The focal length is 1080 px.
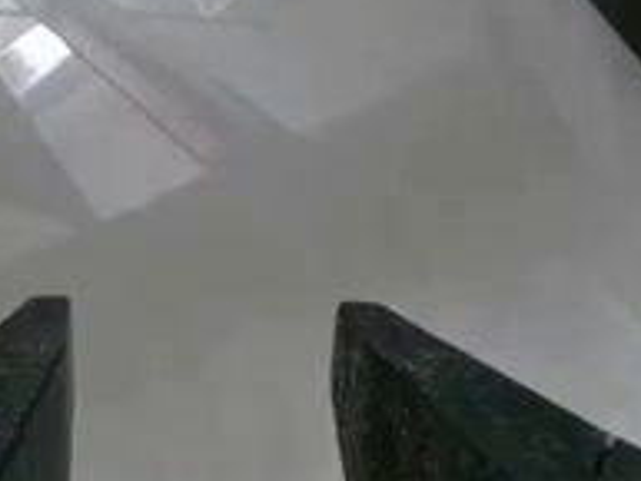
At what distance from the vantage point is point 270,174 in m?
0.302

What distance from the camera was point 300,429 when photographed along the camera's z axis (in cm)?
24.5

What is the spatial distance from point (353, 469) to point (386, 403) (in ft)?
0.040

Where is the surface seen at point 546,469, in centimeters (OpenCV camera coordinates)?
(1.4, 1.4, 7.4)

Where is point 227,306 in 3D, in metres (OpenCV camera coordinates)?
(-0.025, 0.017, 0.275)

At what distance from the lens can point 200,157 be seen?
317 millimetres

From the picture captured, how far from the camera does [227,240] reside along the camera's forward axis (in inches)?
11.42

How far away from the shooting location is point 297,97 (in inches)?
12.57

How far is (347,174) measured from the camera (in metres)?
0.291

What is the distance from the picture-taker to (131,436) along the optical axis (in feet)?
0.850

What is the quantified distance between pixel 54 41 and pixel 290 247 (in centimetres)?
16.5

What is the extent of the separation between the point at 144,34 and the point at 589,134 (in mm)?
168

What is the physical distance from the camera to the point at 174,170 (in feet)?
1.043

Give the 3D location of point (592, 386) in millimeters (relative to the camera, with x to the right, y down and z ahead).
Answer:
(52, 28, 228)

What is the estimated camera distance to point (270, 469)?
0.787ft

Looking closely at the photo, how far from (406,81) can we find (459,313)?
0.272 feet
